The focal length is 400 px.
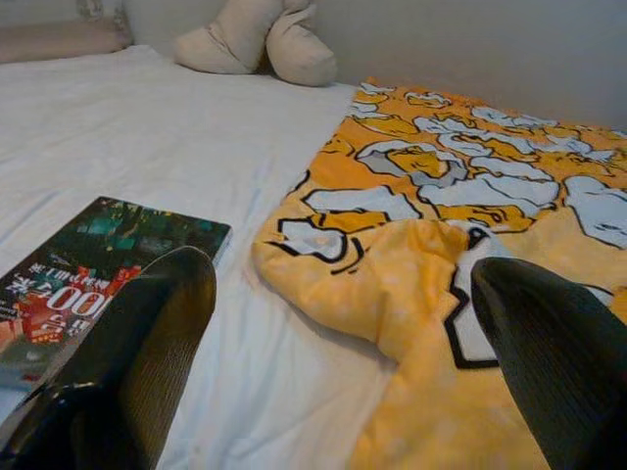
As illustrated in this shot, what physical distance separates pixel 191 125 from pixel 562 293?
71.2cm

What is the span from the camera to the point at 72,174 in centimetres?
48.2

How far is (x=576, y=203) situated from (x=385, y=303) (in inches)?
17.75

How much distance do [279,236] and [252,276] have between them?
5.2 centimetres

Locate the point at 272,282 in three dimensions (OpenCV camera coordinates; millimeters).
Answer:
(-33, 42, 338)

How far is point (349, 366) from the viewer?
28.4cm

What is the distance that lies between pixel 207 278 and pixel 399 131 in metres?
0.766

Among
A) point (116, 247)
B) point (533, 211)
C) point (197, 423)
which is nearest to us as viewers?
point (197, 423)

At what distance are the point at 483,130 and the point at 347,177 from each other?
50.3cm

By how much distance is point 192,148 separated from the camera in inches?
24.00

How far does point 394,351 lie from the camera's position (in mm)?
263

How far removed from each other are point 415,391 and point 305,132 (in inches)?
23.28

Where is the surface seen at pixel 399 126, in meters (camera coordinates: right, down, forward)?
(0.184, -0.224, 0.841)

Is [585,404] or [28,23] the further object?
[28,23]

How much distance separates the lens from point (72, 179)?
0.469 m

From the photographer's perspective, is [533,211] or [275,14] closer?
[533,211]

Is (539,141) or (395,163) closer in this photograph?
(395,163)

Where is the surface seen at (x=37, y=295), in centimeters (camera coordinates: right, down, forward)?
(-21.0, 4.8, 30.5)

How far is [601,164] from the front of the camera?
78.0 centimetres

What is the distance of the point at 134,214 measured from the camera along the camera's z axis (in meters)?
0.408

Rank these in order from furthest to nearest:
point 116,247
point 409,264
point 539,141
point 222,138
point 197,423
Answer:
1. point 539,141
2. point 222,138
3. point 116,247
4. point 409,264
5. point 197,423

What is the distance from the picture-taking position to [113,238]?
0.376 meters

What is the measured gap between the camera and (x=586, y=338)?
6.4 centimetres
